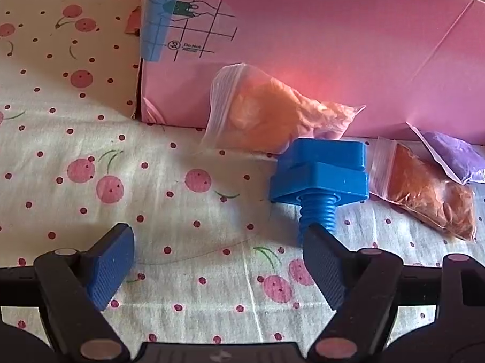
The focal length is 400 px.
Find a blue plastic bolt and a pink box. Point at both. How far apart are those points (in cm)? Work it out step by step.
Blue plastic bolt: at (318, 176), depth ≈ 16.3 cm
Pink box: at (470, 63), depth ≈ 17.5 cm
Offset across the image ≈ 10.4 cm
Depth offset = 17.5 - 16.3 = 1.2 cm
Total distance = √(offset across the image² + depth offset²) = √(10.4² + 1.2²) = 10.5 cm
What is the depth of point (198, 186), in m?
0.18
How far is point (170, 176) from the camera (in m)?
0.18
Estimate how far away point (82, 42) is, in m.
0.22
